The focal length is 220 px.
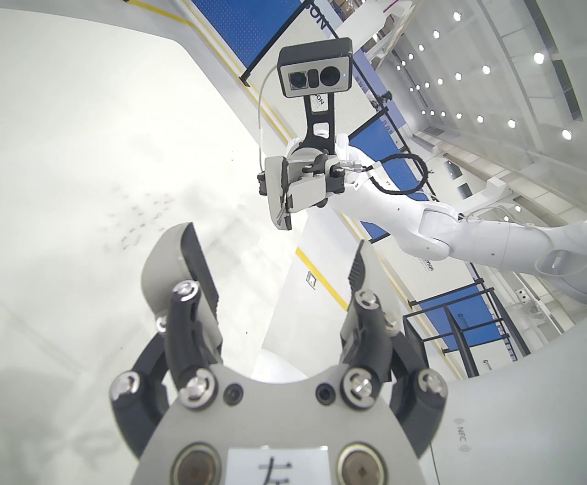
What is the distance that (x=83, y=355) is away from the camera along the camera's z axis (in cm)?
18.1

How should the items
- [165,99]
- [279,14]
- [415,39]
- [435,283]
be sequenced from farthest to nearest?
1. [415,39]
2. [435,283]
3. [279,14]
4. [165,99]

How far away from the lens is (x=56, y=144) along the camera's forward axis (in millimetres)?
228

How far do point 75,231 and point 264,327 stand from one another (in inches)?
11.21

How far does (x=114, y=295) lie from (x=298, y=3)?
342.2cm

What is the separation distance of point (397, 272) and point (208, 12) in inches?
192.29

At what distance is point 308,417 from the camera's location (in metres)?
0.054

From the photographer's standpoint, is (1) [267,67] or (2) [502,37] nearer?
(1) [267,67]

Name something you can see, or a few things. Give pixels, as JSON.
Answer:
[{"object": "key", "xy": [280, 216]}]

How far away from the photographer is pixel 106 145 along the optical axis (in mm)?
276

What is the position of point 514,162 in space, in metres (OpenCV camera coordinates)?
(6.107, -2.139, 5.382)

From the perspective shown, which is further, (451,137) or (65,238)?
(451,137)

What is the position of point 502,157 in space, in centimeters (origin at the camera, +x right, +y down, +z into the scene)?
(604.1, -236.7, 565.9)

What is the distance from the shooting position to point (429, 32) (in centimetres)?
545.6

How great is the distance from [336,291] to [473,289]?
10.309ft

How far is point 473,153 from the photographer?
614.0 centimetres

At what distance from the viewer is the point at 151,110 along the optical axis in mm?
366

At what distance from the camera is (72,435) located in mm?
152
